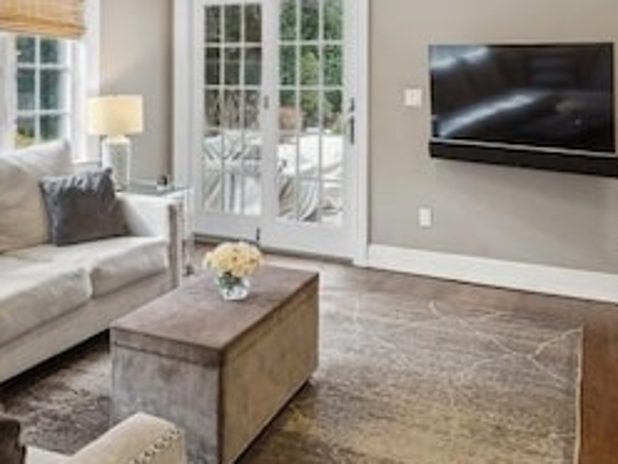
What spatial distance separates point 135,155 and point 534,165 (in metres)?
2.85

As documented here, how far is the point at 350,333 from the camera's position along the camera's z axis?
386cm

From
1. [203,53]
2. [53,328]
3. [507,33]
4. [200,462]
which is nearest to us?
[200,462]

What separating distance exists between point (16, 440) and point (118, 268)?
236 centimetres

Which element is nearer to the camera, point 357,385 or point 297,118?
point 357,385

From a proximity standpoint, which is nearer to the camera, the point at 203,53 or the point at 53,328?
the point at 53,328

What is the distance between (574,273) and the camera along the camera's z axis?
4640 millimetres

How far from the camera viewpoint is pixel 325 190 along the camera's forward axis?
17.5ft

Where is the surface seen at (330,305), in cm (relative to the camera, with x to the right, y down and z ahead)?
(11, 41, 430)

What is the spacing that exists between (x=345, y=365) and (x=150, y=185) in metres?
2.24

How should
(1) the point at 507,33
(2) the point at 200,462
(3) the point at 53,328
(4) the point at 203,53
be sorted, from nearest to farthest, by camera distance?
(2) the point at 200,462 → (3) the point at 53,328 → (1) the point at 507,33 → (4) the point at 203,53

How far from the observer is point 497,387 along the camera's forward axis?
3.26 metres

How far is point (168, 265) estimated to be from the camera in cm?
383

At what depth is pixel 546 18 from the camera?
4.47 metres

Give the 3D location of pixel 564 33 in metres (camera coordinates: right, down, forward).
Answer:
(1.58, -1.25, 4.45)

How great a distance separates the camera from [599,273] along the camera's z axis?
4.59 metres

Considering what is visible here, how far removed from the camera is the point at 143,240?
371cm

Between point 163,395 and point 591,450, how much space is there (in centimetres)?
156

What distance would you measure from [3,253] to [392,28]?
2.96 metres

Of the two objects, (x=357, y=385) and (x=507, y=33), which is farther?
(x=507, y=33)

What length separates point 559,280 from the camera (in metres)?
4.69

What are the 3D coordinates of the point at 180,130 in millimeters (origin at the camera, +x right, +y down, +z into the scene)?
(-1048, -827, 5608)

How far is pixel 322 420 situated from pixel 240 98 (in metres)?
3.15
